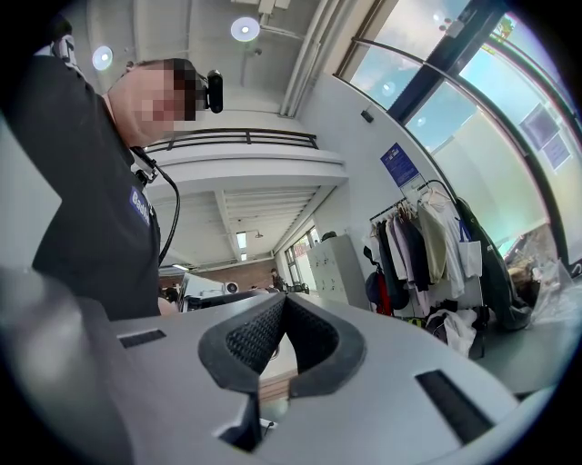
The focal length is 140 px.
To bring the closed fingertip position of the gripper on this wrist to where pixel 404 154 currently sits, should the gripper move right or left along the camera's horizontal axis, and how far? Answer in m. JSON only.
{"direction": "right", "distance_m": 1.294}

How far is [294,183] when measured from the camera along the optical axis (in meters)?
1.919

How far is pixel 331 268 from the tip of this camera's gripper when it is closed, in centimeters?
216.5

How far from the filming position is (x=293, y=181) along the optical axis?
6.116 feet

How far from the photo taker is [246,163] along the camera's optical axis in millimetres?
1588

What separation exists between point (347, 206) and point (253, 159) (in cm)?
161.8

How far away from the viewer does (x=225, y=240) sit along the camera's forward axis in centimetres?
396.5

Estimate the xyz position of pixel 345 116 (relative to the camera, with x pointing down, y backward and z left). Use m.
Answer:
(-1.784, -1.753, -0.930)

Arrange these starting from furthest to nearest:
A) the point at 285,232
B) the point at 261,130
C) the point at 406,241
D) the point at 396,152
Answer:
1. the point at 285,232
2. the point at 261,130
3. the point at 396,152
4. the point at 406,241

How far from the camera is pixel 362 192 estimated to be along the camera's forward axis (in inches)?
71.45

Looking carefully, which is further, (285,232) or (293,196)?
(285,232)

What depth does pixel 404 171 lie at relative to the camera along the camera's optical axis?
118.3cm

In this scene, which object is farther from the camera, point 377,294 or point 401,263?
point 377,294

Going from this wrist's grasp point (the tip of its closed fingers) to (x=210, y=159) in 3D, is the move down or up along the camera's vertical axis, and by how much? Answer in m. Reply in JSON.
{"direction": "up", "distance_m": 0.895}

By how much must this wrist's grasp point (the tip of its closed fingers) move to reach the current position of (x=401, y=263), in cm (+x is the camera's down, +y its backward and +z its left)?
(27.5, -89.6, -103.3)

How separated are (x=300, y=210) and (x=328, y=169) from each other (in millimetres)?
1538

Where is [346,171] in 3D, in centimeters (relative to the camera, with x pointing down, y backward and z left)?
(-91.5, -203.0, -96.7)

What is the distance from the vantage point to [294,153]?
5.826 ft

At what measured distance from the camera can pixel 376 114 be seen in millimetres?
1287

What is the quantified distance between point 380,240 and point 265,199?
2.014 meters

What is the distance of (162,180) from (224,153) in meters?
0.801

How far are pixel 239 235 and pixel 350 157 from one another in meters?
2.602

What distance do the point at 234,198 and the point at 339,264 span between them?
2028 millimetres

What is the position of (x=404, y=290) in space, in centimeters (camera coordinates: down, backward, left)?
(67.7, -113.6, -125.9)

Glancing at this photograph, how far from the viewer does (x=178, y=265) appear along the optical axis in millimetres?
4370

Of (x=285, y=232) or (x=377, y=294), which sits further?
(x=285, y=232)

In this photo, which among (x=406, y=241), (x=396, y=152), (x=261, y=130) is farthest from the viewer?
(x=261, y=130)
